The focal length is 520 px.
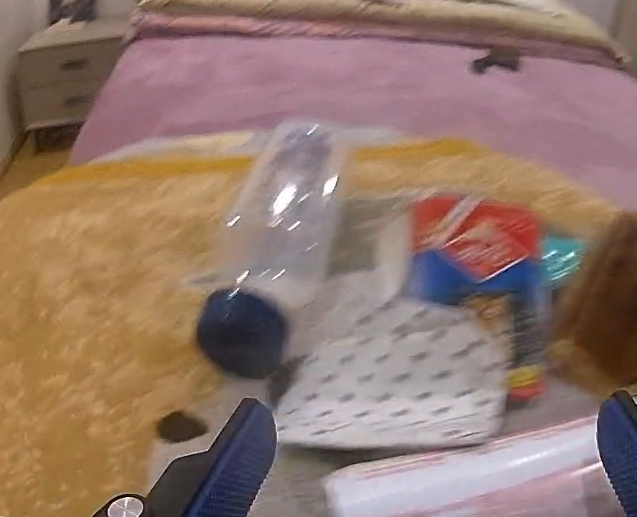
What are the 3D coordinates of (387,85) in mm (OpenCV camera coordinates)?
(141, -382, 1094)

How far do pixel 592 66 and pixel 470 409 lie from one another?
6.111 feet

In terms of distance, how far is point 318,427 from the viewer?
189 millimetres

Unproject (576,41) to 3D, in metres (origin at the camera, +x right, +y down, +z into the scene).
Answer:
(0.885, -0.800, 1.571)

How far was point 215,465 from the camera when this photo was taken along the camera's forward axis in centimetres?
9.0

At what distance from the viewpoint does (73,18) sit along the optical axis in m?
1.86

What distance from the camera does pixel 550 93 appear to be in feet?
4.02

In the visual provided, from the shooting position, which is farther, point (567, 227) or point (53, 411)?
point (567, 227)

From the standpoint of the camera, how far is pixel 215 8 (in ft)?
4.36

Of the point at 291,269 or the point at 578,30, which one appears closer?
the point at 291,269

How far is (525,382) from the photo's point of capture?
0.658 ft

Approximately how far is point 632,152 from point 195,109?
0.92 meters

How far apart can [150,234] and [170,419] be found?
11.9 centimetres

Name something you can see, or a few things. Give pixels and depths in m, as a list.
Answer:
- round yellow rug (18, 319): 0.231 m
- blue cap (243, 334): 0.204 m
- nightstand (61, 74): 1.727 m

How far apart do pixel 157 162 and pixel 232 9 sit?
3.873 feet

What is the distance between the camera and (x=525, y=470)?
13.9 cm

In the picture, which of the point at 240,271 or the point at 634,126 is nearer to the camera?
the point at 240,271

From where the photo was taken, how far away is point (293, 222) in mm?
237
